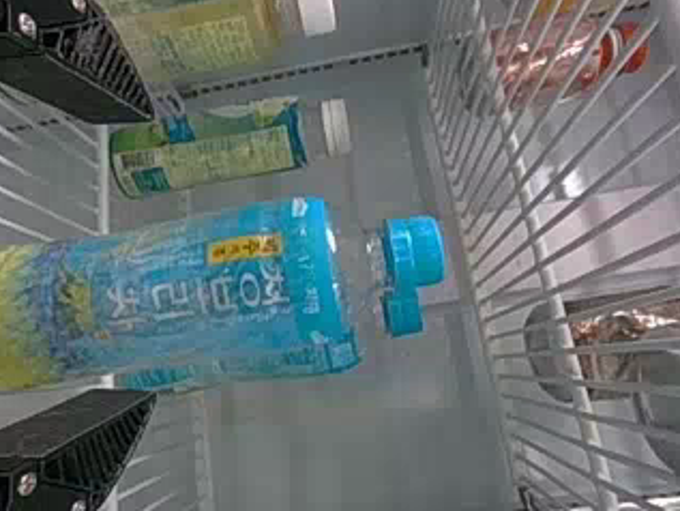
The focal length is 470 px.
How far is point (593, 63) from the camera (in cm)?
34.0
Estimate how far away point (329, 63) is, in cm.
50.7
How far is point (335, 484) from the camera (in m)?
0.449
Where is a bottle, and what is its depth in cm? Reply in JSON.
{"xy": [241, 284], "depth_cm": 17.6}
